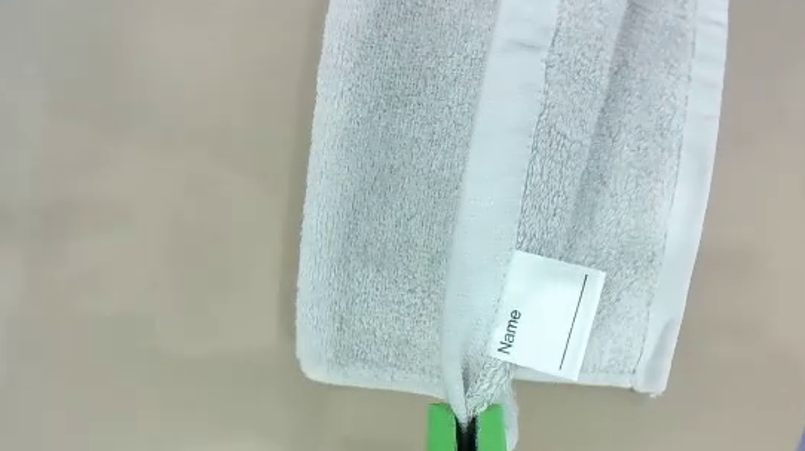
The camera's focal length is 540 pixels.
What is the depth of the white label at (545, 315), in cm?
23.6
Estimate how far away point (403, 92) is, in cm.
20.1
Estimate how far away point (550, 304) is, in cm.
22.8
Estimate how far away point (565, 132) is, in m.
0.207
